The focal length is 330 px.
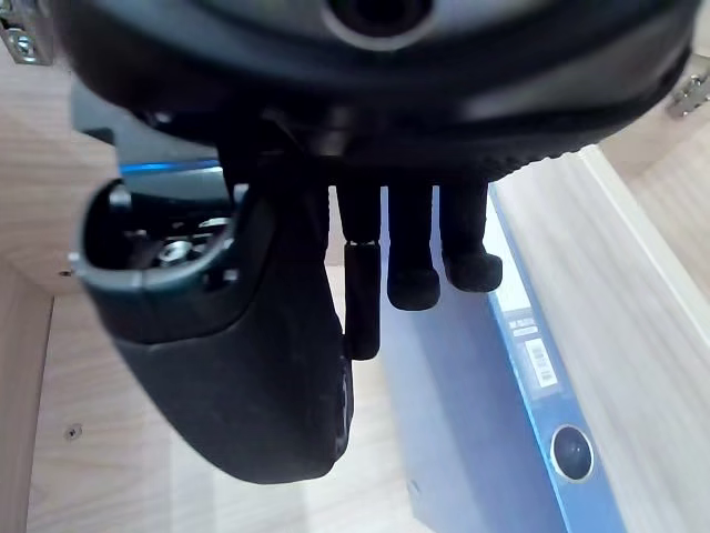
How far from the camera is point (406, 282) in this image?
0.120 meters

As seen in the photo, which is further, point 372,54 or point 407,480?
point 407,480

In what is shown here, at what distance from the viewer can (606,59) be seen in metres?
0.042

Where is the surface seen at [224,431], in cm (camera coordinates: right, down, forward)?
(-2.4, 2.8, 5.9)

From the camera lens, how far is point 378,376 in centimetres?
41.6

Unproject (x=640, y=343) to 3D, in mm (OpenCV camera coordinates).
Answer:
(126, 32, 151)

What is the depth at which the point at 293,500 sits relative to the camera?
13.44 inches

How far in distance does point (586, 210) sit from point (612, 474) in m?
0.132

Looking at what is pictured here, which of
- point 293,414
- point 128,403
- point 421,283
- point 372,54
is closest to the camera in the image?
point 372,54

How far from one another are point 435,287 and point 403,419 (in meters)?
0.291

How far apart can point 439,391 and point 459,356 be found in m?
0.056

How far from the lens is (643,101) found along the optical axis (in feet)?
0.169

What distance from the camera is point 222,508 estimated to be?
1.066ft

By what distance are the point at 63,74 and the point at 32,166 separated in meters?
0.086

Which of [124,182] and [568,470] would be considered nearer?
[124,182]

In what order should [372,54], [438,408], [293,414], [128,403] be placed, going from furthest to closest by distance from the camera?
[128,403] > [438,408] > [293,414] > [372,54]

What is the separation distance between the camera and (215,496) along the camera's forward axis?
327 mm

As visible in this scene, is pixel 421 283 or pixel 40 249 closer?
pixel 421 283

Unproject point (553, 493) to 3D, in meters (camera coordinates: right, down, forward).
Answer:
(0.093, 0.108, 0.163)

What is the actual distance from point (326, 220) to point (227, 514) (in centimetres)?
36.8

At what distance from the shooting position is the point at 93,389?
34.6 centimetres

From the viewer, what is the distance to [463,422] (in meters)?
0.245

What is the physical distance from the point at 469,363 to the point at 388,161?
0.190 m
